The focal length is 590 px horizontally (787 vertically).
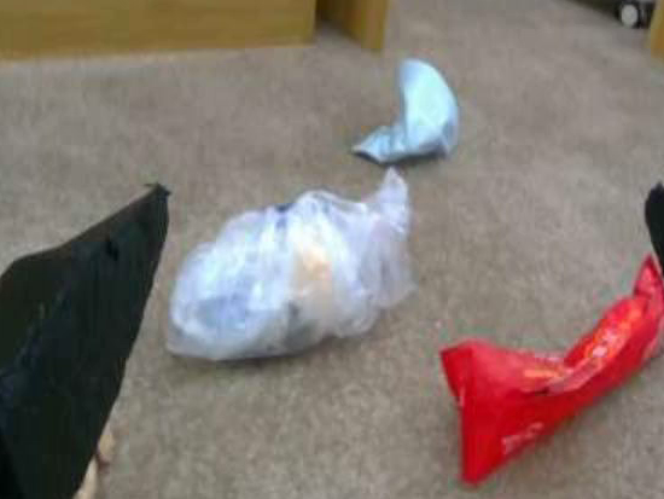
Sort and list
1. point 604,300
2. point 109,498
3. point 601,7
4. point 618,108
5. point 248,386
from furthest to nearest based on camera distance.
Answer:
point 601,7
point 618,108
point 604,300
point 248,386
point 109,498

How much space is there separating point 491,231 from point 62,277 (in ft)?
1.604

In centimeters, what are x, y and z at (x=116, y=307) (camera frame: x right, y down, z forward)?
(-3.6, 0.7, 10.1)

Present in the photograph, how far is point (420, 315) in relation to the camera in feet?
1.434

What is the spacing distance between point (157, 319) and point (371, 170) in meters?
0.268

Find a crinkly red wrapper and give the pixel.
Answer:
(555, 363)

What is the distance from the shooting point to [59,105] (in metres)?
0.606

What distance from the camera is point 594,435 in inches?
14.62

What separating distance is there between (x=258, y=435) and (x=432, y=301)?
0.553 ft

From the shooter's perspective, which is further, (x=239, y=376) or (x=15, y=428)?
(x=239, y=376)

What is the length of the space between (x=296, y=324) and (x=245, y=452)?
0.066 meters

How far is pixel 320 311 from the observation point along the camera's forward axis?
37.2cm

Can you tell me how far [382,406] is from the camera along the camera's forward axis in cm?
37.1

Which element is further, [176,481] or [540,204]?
[540,204]

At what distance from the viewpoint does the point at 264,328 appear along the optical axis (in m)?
0.359

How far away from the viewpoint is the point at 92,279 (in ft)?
0.304

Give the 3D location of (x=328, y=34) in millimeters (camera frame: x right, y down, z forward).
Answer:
(-2, -253, 914)

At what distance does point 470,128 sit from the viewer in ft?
2.355
